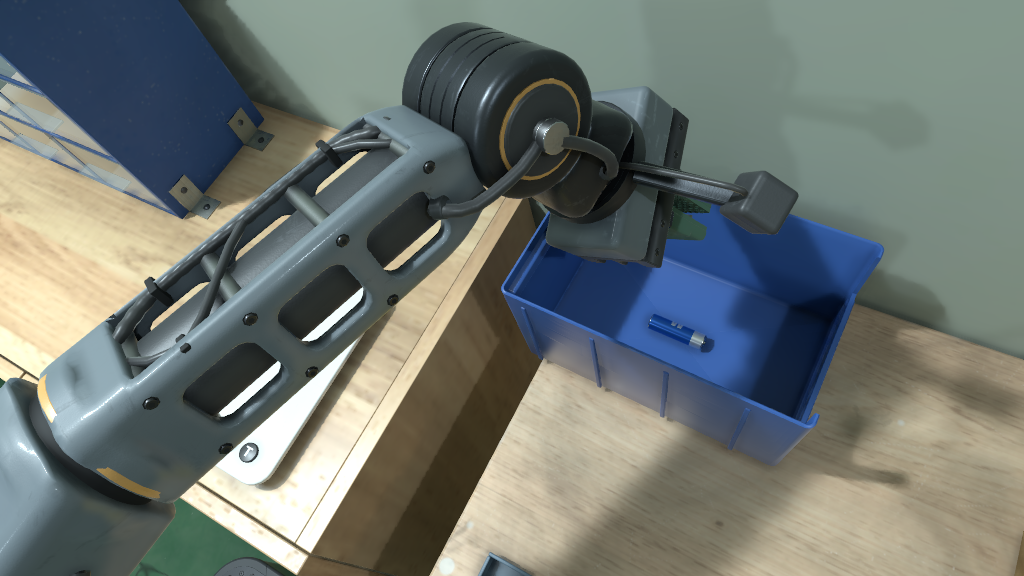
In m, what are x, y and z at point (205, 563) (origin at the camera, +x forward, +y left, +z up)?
(1.378, 0.645, -0.580)

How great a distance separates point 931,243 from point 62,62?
73.4 centimetres

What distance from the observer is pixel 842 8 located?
0.356m

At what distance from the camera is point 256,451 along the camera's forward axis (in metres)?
0.583

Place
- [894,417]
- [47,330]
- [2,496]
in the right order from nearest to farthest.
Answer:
[2,496] < [894,417] < [47,330]

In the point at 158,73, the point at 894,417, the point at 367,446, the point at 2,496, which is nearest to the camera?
the point at 2,496

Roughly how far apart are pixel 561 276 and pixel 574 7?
23.7cm

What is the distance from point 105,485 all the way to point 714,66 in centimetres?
40.7

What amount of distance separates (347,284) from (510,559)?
0.330 meters

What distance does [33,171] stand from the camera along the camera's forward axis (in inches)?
33.14

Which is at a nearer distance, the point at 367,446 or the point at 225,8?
the point at 367,446

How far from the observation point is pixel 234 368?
0.891 ft

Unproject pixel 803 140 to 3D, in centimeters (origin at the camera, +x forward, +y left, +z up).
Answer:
(44.9, -20.0, 10.1)

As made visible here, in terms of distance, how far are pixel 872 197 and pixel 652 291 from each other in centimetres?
20.3

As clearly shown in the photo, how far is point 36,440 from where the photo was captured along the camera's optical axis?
0.795ft

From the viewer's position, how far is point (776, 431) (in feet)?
1.462

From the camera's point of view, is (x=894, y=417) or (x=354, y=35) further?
(x=354, y=35)

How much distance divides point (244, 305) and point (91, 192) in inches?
27.57

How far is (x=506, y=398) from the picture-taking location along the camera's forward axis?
0.876m

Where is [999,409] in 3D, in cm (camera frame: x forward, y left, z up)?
(51.4, -38.3, -9.5)

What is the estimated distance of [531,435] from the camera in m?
0.568

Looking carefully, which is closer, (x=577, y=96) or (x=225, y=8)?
(x=577, y=96)

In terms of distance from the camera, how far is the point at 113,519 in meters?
0.255
